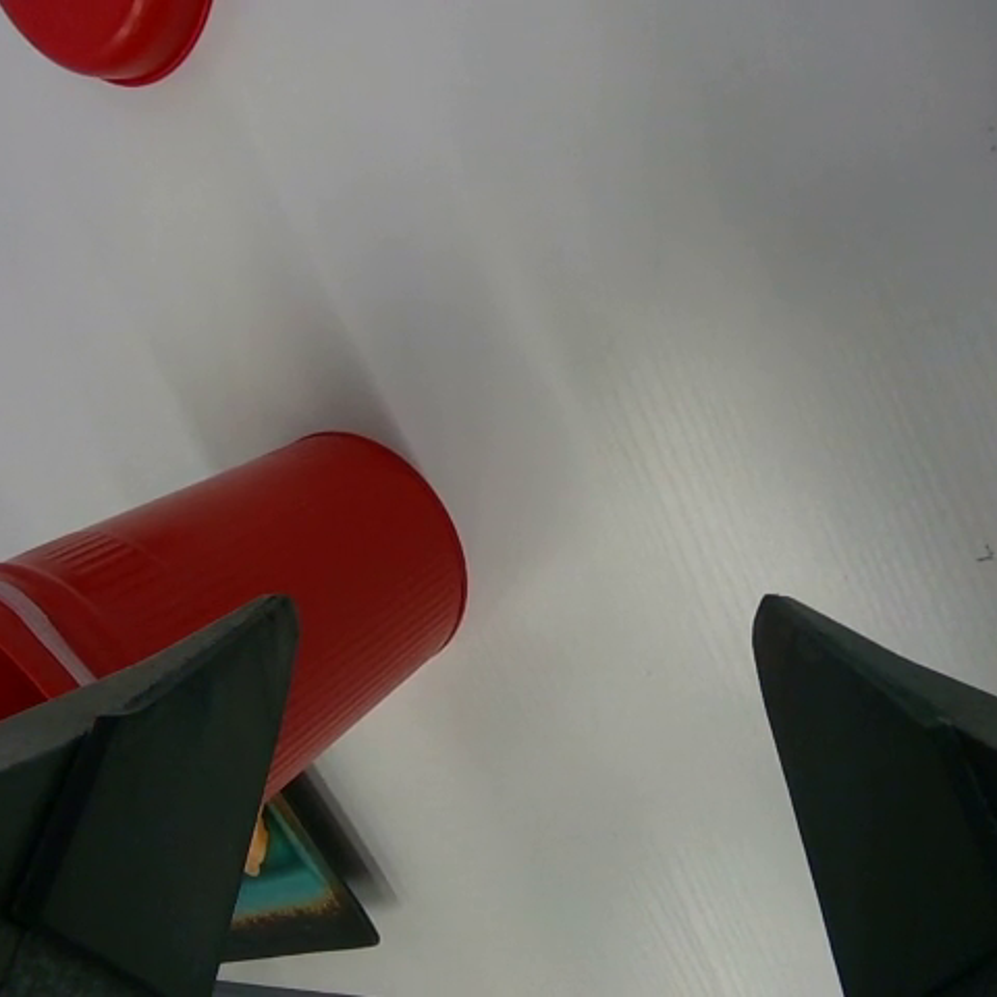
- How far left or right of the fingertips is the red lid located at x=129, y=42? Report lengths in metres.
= 0.137 left
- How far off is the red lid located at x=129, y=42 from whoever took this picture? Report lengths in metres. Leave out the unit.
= 0.279
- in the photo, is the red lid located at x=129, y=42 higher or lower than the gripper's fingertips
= higher
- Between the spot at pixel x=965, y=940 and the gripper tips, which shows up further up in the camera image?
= the gripper tips
